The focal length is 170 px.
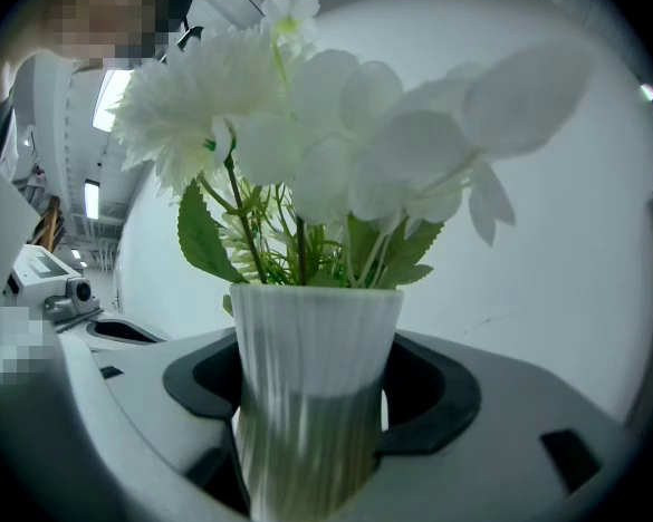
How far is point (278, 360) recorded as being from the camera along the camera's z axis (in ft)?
0.231

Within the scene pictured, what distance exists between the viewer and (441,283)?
0.679 feet

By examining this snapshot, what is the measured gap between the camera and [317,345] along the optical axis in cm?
7.0

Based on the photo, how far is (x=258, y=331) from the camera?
0.230 feet

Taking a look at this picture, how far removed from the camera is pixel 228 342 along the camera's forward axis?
7.5cm

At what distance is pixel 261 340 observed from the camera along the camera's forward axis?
7.1 cm

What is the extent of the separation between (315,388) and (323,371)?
10 millimetres

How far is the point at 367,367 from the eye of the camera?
7.9cm

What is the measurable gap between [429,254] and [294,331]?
0.217 meters

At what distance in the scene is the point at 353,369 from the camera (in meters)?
0.076

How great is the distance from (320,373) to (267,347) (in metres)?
0.027

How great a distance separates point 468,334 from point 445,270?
0.096m

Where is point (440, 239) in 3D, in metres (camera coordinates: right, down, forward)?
(0.159, -0.028, 0.209)

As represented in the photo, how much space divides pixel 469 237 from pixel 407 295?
11.9 cm

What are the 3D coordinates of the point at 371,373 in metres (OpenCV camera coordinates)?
(0.024, 0.060, 0.080)

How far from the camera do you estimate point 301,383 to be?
0.071 meters

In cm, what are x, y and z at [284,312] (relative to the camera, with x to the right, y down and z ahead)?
(-1.7, 2.2, 6.7)

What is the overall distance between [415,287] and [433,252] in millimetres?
54
